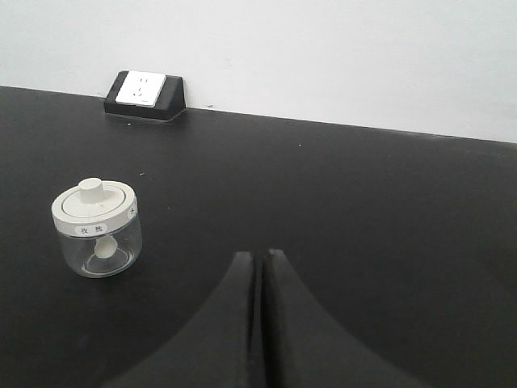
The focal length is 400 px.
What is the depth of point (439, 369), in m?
0.345
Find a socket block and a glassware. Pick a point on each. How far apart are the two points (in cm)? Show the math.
Socket block: at (144, 94), depth ≈ 82.7 cm
Glassware: at (95, 229), depth ≈ 38.3 cm
Offset in the image plane ≈ 24.1 cm
Depth offset = 82.7 − 38.3 = 44.4 cm
Total distance = √(offset in the image plane² + depth offset²) = √(24.1² + 44.4²) = 50.5 cm
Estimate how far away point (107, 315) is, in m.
0.384
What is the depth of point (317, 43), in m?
0.757
